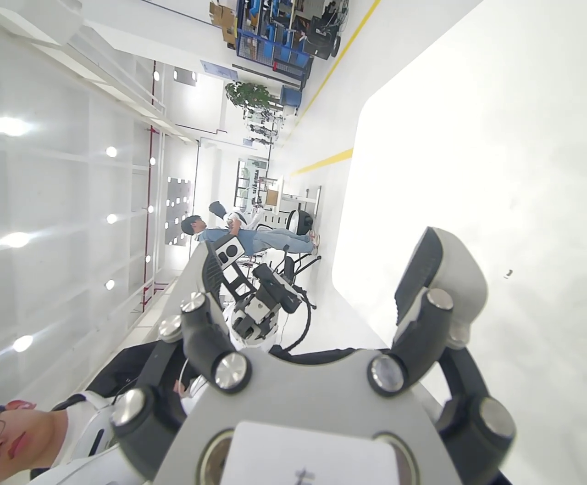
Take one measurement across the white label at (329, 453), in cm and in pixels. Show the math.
Actual size ≈ 3.5 cm
Endpoints: (229, 453), (394, 453)
Size in pixels = 394 - 229 = 165 px
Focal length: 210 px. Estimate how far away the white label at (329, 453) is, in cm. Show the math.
Distance = focal length * actual size / size in pixels = 210 * 3.5 / 165 = 4.5 cm
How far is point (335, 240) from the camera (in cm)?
231.3
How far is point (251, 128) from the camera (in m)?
6.031
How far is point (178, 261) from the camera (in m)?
6.445
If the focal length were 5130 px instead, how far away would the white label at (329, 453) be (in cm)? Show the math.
Distance = focal length * actual size / size in pixels = 5130 * 3.5 / 165 = 108.8 cm
